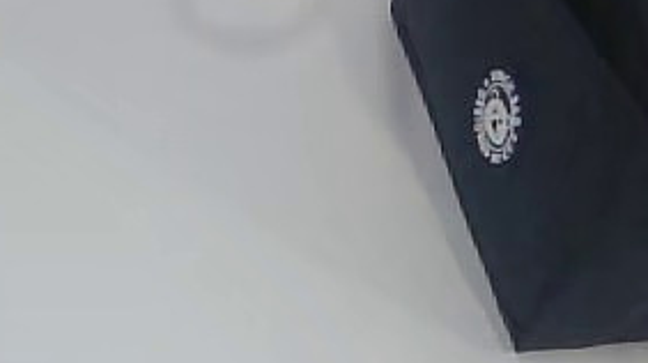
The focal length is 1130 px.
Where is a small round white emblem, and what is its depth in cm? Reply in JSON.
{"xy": [495, 120], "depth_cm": 40.9}
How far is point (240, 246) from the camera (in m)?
0.444
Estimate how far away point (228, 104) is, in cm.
49.1
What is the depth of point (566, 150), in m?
0.365
